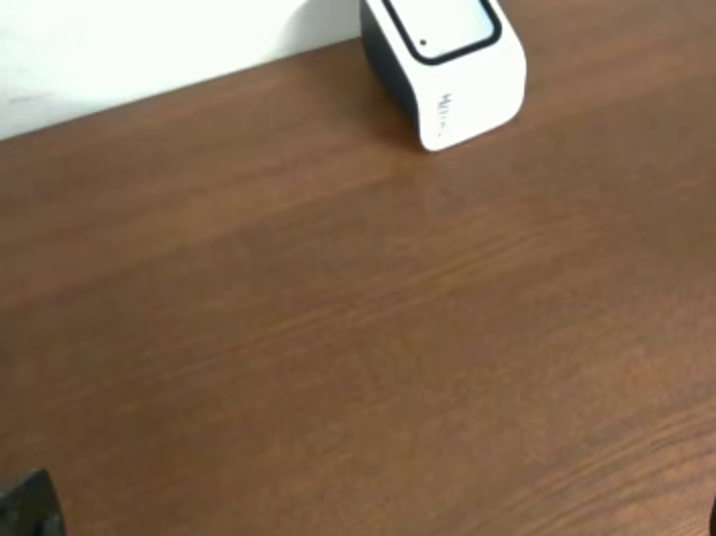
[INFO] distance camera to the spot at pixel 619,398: 16 inches.
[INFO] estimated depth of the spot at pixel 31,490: 4 inches.
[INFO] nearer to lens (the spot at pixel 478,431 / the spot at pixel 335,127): The spot at pixel 478,431.
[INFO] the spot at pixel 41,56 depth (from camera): 19 inches.
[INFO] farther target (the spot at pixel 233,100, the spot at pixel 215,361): The spot at pixel 233,100.
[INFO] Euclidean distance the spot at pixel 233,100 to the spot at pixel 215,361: 9 inches.
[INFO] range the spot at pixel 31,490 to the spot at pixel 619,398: 15 inches.
